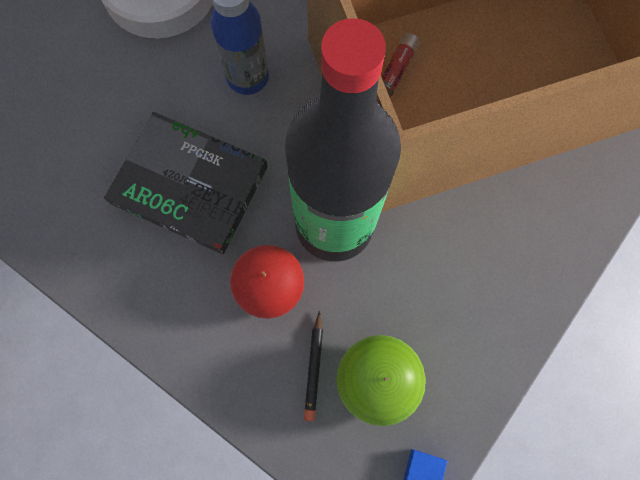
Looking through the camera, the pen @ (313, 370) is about 0.525m away.
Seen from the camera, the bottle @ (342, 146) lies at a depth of 0.342m.
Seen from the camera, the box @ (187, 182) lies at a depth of 0.556m.
